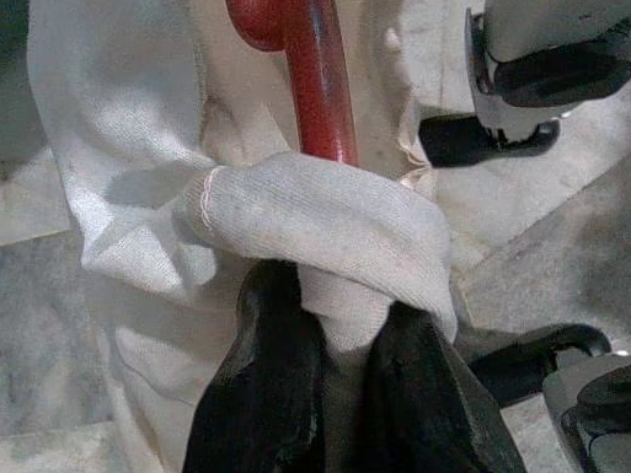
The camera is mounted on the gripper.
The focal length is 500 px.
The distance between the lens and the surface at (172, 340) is 121 millimetres.
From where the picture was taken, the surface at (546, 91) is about 340 millimetres away.
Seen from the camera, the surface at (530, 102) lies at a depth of 358 millimetres.
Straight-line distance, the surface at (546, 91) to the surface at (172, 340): 314 millimetres.
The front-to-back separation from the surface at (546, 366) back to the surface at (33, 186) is 165 millimetres.
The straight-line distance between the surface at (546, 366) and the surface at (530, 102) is 367 millimetres.
